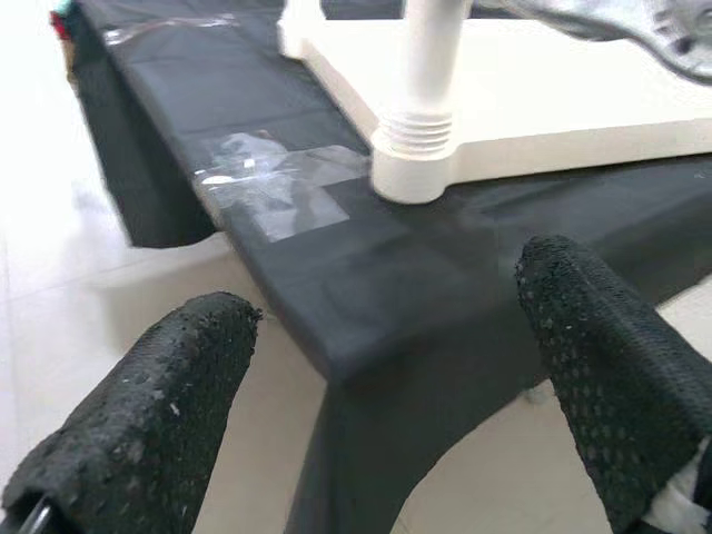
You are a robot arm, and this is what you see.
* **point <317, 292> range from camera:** 24 cm.
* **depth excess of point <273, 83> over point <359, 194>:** 14 cm.
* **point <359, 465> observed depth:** 24 cm.
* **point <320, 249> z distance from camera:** 27 cm.
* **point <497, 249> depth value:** 28 cm.
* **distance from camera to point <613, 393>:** 7 cm.
